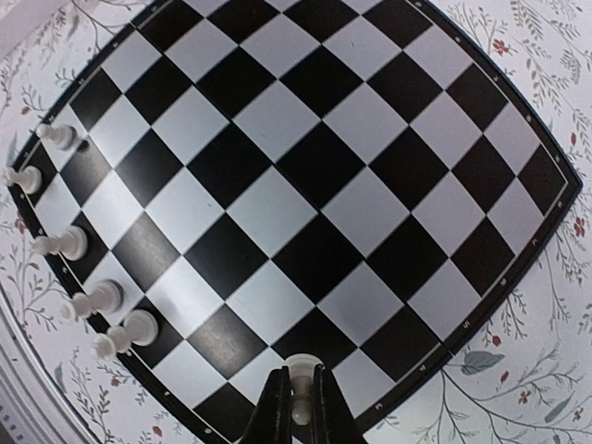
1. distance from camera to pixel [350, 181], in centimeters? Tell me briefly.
Pixel [350, 181] sits 14.9 cm from the camera.
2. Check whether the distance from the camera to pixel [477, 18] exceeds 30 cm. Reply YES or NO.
NO.
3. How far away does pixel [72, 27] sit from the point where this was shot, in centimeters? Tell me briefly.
From where the picture was taken, pixel [72, 27] is about 17.2 cm away.
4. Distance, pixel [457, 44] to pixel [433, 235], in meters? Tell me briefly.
The distance from pixel [457, 44] to pixel [433, 235] is 0.113 m.
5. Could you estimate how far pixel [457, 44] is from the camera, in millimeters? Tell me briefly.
Pixel [457, 44] has a depth from the camera of 148 mm.
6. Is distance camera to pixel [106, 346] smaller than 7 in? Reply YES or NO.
YES.
